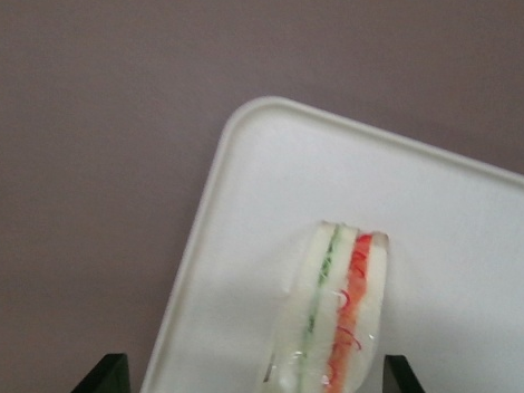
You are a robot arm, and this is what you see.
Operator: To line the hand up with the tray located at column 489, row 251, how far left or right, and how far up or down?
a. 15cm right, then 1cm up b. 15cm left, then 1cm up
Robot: a
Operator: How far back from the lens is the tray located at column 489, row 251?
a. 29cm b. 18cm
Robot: a
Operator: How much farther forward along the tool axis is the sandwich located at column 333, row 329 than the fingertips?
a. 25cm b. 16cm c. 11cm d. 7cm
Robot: d
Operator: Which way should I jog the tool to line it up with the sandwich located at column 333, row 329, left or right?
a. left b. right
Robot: b
